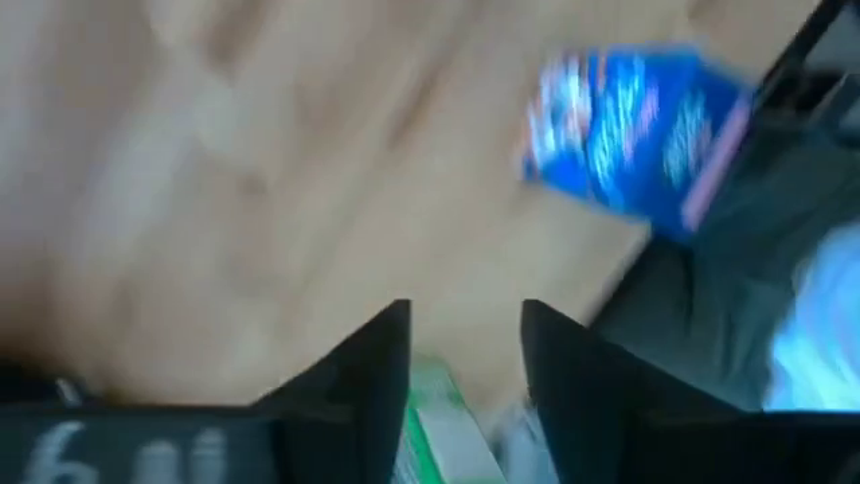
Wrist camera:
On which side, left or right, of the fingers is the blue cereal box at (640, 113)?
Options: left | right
right

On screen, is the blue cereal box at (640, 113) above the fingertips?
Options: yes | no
yes

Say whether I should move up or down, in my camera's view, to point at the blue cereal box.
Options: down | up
up

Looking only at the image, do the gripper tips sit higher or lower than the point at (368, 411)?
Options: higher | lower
higher

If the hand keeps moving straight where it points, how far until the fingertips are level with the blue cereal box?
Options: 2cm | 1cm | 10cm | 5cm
10cm

